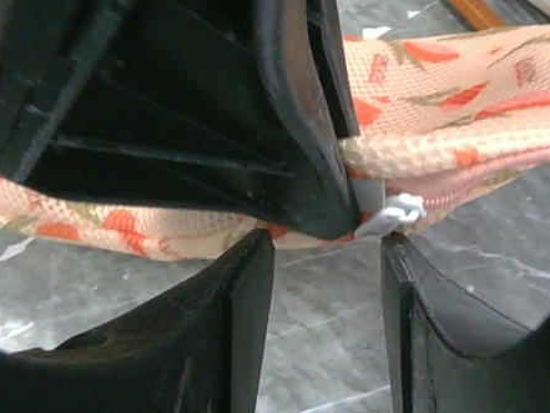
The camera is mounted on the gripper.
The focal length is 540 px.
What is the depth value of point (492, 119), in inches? Around 5.1 in.
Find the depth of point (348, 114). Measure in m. Around 0.122 m.
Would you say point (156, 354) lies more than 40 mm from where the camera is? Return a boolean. True
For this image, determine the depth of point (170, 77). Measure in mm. Around 97 mm.
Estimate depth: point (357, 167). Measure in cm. Around 12.5 cm.
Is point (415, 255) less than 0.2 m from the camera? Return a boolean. True
